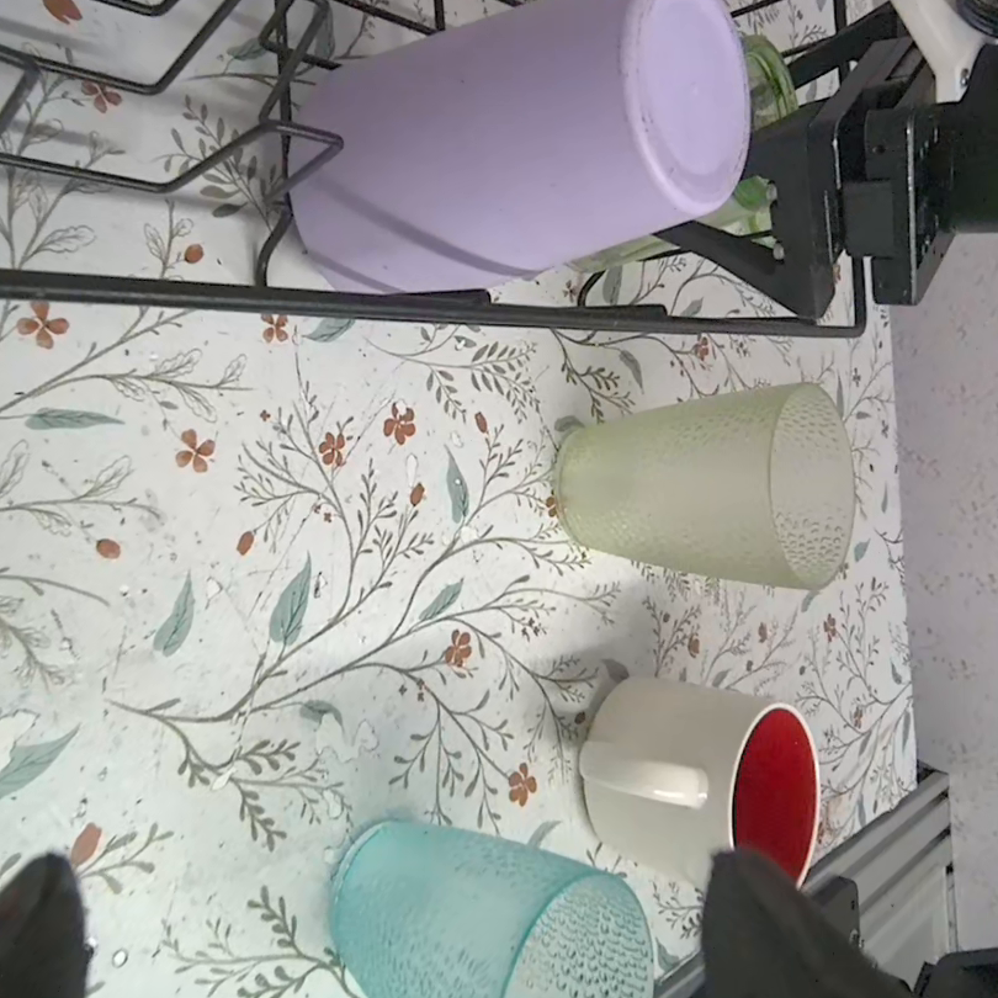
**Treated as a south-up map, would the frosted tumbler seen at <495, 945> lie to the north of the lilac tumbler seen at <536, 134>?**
yes

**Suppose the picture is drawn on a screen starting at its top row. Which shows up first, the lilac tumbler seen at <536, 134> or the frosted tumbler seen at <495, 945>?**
the lilac tumbler

